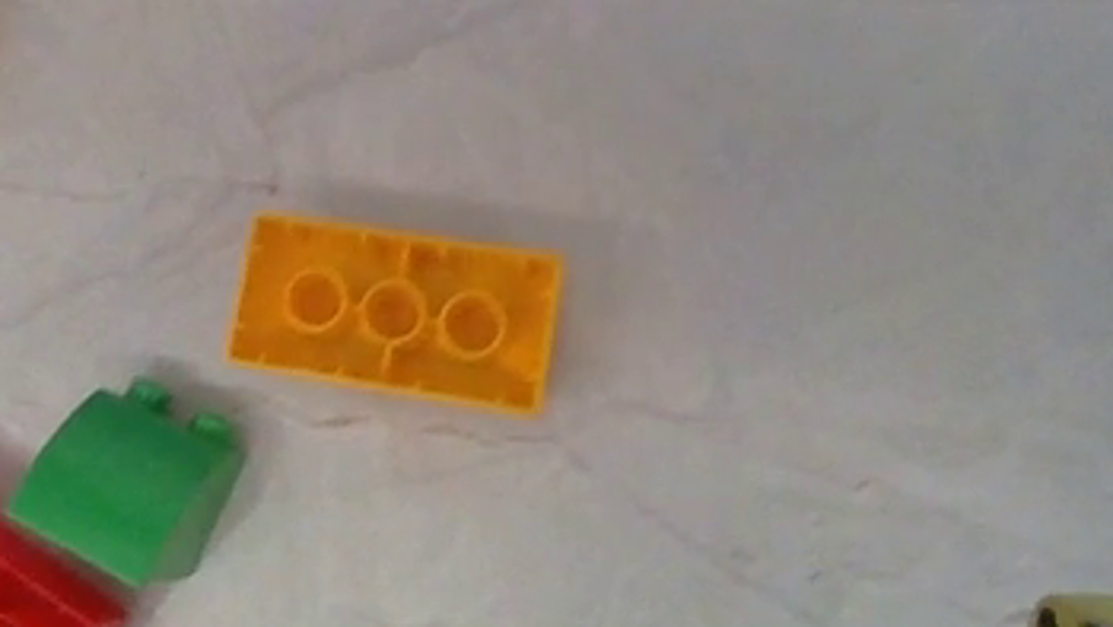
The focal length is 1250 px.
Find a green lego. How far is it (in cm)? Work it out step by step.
Location: (125, 491)
Edge pixels: (87, 562), (168, 418)
Span in the image = √((168 - 87)² + (562 - 418)²) = 165 px
Actual span ≈ 3.2 cm
Distance = focal length · actual span / span in the image = 1250 · 3.2 / 165 = 24.2 cm
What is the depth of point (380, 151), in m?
0.279
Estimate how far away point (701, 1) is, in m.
0.274
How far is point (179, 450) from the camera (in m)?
0.249
